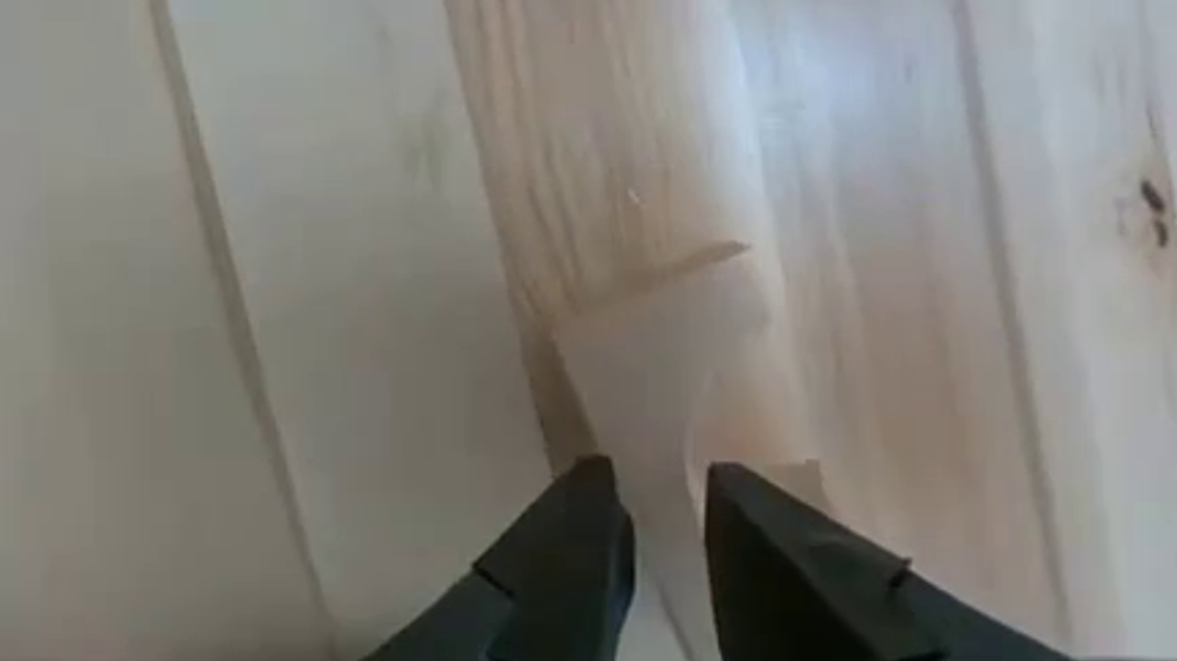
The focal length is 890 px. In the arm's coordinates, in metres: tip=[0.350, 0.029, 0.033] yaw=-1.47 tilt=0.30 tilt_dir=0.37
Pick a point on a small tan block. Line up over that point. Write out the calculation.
Small tan block: at (654, 381)
Going straight down, the gripper lands at: (661, 446)
Error right in the image ≈ -0.001 m
Error up in the image ≈ 0.010 m
Image right, in the arm's axes = (cos(yaw), sin(yaw)) = (cos(-1.47), sin(-1.47)) = (0.101, -0.995)
Image up, in the arm's axes = (-sin(yaw), cos(yaw)) = (0.995, 0.101)
Move = error right × image right + error up × image up = -0.001 × (0.101, -0.995) + 0.010 × (0.995, 0.101) = (0.010, 0.002) m
New position = tip + move = (0.350, 0.029) + (0.010, 0.002) = (0.360, 0.031) m
Distance to move = √(0.010² + 0.002²) = 0.010 m
Lined up already (within 0.02 m)? 0.010 < 0.02, so yes
